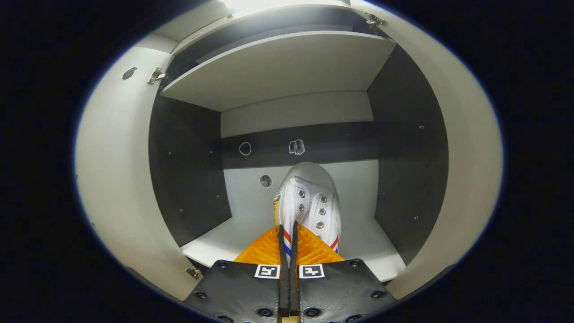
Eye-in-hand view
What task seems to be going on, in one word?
Storing
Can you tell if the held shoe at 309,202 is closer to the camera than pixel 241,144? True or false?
true
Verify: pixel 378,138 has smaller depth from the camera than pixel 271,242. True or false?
false
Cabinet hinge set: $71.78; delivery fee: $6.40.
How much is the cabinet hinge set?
The cabinet hinge set costs $71.78.
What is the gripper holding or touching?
The gripper is holding a white shoe with red and blue stripes.
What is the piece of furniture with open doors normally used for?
Storing things
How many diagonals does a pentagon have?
A pentagon has five diagonals.
